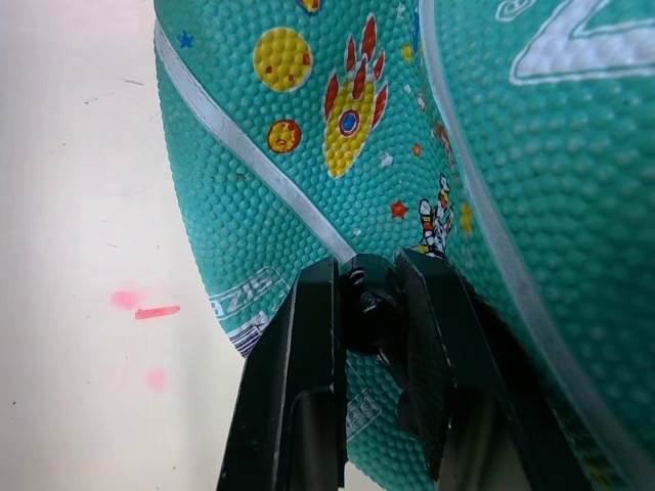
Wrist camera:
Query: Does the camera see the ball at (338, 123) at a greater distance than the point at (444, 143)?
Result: Yes
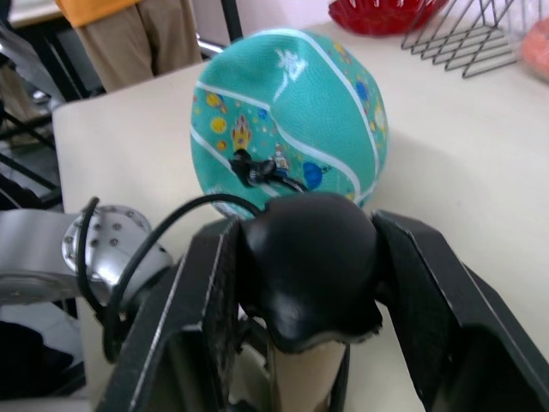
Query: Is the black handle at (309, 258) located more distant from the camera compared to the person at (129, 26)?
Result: No
